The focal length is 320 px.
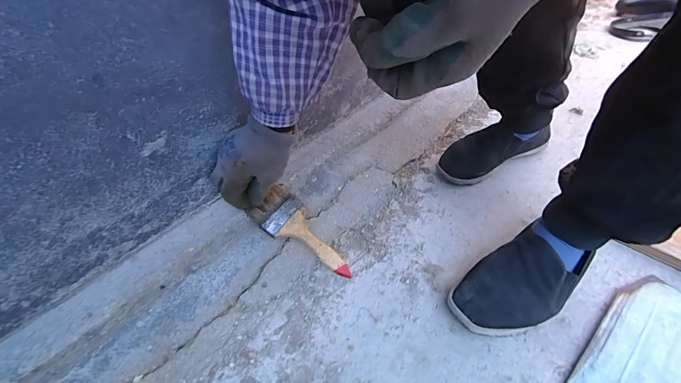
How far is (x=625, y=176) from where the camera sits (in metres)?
0.324

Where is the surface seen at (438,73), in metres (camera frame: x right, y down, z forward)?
(0.066, -0.079, 0.217)

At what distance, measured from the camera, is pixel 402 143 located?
68.9cm

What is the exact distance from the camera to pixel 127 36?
1.093ft

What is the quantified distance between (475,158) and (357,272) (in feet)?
1.024

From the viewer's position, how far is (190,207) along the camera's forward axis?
1.551ft

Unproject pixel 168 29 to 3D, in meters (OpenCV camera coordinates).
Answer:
(-0.191, -0.179, 0.358)

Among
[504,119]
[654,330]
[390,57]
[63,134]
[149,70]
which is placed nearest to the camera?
[390,57]

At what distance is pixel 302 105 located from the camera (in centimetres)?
38.8

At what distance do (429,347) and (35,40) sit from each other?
20.71 inches

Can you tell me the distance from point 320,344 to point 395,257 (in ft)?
0.574

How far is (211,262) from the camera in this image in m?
0.473

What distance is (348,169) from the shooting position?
2.037 feet

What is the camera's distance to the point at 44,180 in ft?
1.083

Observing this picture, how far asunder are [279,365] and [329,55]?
0.384 meters

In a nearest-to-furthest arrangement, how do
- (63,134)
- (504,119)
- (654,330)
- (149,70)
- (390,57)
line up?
(390,57)
(63,134)
(149,70)
(654,330)
(504,119)

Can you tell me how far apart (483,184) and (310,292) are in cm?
38.2

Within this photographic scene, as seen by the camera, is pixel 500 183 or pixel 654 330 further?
pixel 500 183

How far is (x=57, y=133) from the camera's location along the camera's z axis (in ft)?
1.056

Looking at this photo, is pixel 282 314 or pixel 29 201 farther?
pixel 282 314

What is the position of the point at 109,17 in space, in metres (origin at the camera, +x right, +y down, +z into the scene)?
(-0.226, -0.170, 0.316)

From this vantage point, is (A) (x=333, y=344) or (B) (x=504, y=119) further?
(B) (x=504, y=119)

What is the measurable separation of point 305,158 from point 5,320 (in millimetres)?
428
